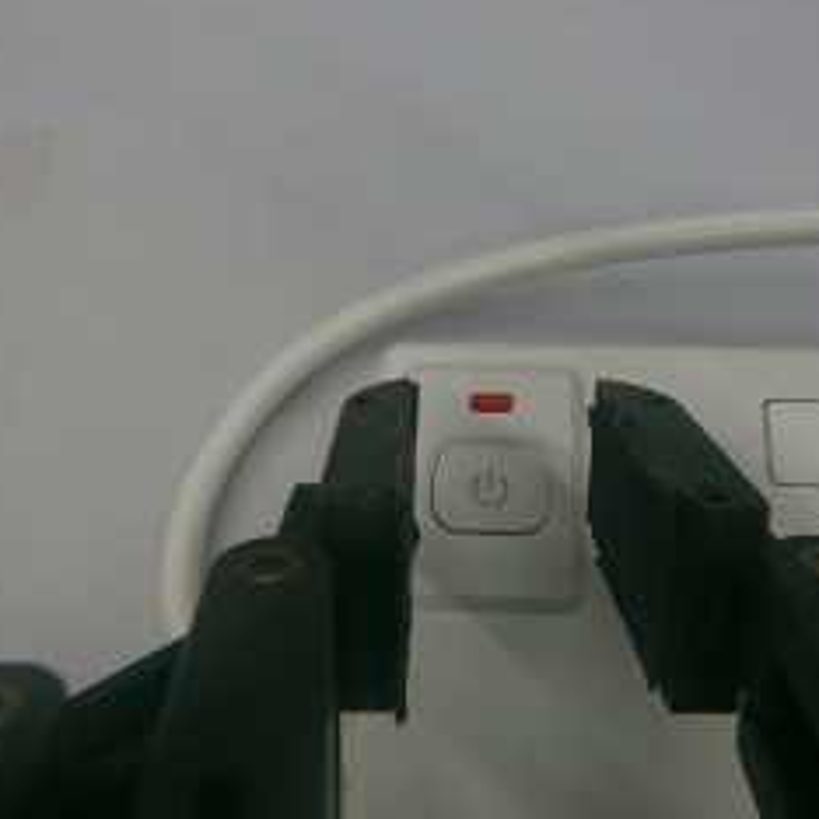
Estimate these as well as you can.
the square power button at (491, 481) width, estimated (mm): 18
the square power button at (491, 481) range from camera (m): 0.118
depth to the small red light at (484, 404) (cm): 12.2
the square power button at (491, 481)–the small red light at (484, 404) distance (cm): 1.3
